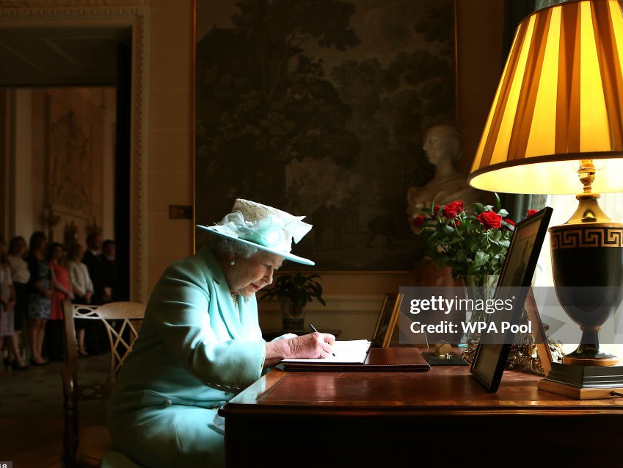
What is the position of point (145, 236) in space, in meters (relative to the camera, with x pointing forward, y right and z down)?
(4.73, -1.24, 0.02)

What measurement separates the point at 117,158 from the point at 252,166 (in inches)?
45.3

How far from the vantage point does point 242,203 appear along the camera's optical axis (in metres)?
2.27

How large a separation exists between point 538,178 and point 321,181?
9.71ft

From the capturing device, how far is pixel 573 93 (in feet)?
4.13

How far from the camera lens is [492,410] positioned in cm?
113

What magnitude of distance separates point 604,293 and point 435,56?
363 centimetres

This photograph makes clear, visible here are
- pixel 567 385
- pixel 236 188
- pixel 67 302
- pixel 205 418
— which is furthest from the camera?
pixel 236 188

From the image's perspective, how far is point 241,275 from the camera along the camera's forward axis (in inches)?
84.4

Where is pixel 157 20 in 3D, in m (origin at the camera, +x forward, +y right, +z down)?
(4.77, -1.16, -1.61)

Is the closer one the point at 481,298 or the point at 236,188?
the point at 481,298

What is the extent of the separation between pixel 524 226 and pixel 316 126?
3.33 m

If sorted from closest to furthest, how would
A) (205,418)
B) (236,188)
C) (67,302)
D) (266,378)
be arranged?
(266,378), (205,418), (67,302), (236,188)

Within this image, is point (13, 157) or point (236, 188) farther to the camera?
point (13, 157)

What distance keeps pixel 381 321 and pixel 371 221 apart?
2.16 m

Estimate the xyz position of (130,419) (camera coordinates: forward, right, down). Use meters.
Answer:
(1.93, -0.55, 0.57)

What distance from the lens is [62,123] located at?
1128 centimetres

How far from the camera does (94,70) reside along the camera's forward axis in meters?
5.68

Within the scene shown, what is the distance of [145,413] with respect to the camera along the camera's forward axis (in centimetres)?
192

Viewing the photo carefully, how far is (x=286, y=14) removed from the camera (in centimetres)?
463

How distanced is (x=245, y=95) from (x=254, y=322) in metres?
2.60

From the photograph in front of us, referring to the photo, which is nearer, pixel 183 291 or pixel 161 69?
pixel 183 291

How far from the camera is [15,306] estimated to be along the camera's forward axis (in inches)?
315
